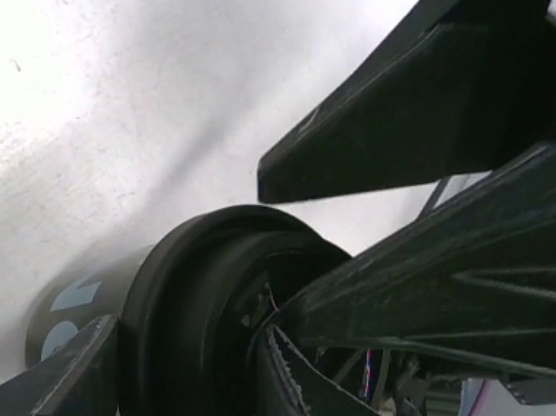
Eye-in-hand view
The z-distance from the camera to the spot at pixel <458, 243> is 12cm.
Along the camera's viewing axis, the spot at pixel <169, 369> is 13cm out.
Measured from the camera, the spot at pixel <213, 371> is 13cm away.
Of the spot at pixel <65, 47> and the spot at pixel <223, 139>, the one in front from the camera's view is the spot at pixel <65, 47>.
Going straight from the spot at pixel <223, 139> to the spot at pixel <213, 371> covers 18cm.
